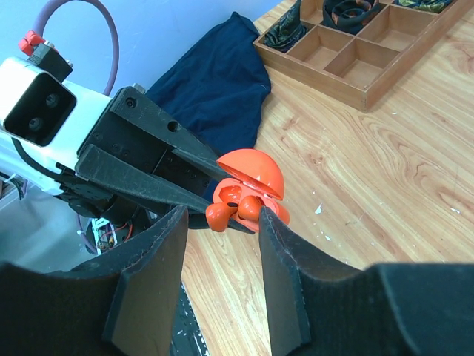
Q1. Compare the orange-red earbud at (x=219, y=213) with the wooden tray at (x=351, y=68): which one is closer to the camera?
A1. The orange-red earbud.

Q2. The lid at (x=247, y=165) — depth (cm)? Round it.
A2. Approximately 15 centimeters.

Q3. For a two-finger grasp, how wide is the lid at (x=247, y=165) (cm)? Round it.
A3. Approximately 2 centimeters.

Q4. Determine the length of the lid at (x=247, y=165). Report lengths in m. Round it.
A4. Approximately 0.03 meters.

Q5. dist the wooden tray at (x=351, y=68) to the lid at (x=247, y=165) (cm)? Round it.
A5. Approximately 44 centimeters.

